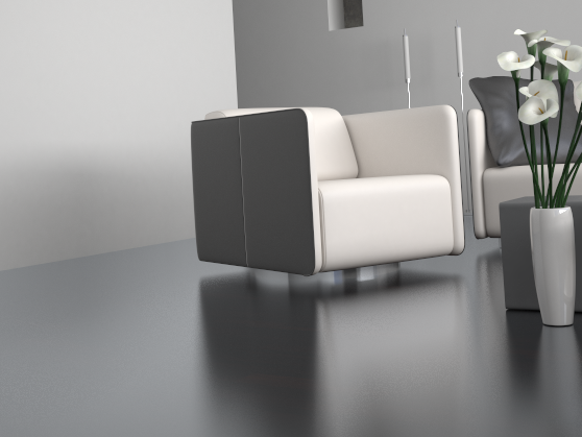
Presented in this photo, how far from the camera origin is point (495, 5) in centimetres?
671

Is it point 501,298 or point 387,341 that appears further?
point 501,298

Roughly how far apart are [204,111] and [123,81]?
81cm

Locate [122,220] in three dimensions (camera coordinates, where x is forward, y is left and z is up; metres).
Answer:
(5.23, 0.96, -0.01)

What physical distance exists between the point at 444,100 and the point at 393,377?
517 centimetres

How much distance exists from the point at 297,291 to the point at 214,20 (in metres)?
3.15

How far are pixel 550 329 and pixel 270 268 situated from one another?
1.33 metres

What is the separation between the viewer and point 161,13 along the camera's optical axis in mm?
5532

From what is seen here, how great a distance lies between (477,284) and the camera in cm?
332

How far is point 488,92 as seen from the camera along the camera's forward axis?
4.42 m

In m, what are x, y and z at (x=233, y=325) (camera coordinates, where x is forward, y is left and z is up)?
(2.72, 0.17, -0.31)

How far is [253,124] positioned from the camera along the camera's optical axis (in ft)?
11.7

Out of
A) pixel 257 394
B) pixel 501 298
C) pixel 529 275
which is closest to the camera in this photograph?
pixel 257 394

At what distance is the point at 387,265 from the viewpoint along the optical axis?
3.72 m

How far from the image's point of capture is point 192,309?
3.05 metres

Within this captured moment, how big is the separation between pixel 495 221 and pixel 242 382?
2.52m

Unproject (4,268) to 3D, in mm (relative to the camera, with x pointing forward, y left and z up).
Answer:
(4481, 1406, -246)

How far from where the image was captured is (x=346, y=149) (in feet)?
13.6

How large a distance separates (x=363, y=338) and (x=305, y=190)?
979 millimetres

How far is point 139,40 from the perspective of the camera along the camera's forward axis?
535 cm

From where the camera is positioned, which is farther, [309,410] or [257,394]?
[257,394]

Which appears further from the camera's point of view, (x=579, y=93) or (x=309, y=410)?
(x=579, y=93)

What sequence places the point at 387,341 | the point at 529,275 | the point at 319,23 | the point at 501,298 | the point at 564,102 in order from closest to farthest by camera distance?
the point at 387,341, the point at 529,275, the point at 501,298, the point at 564,102, the point at 319,23
